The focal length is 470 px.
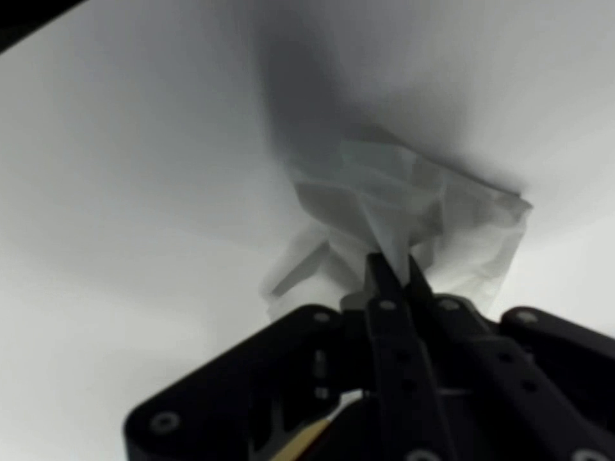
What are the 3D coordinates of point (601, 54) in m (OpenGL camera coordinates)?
(0.090, 0.054, -0.146)

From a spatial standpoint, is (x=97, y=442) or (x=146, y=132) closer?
(x=146, y=132)

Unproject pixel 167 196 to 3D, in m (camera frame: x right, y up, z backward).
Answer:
(-0.052, 0.013, -0.175)

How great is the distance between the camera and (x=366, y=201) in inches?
6.45

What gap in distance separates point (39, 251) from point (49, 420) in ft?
0.354

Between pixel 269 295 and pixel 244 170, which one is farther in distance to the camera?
pixel 269 295

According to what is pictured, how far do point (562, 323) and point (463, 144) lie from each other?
0.068 metres

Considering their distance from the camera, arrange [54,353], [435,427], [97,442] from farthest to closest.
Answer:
[97,442], [54,353], [435,427]

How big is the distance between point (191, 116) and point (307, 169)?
44 mm

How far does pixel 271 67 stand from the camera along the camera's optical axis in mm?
151

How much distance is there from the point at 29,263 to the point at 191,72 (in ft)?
0.352

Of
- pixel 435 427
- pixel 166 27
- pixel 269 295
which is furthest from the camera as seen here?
pixel 269 295

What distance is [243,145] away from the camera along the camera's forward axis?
164 millimetres

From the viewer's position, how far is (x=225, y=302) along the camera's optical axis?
19.9 cm

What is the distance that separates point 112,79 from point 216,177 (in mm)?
47

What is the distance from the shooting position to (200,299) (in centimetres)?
19.9

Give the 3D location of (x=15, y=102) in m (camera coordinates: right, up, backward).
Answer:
(-0.100, 0.044, -0.159)

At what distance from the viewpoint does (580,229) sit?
0.176 meters

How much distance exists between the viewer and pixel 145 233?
0.600 ft

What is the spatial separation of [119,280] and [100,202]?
36 millimetres

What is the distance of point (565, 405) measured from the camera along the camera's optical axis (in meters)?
0.083

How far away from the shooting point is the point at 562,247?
7.10 inches

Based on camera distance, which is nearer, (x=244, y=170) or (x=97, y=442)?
(x=244, y=170)
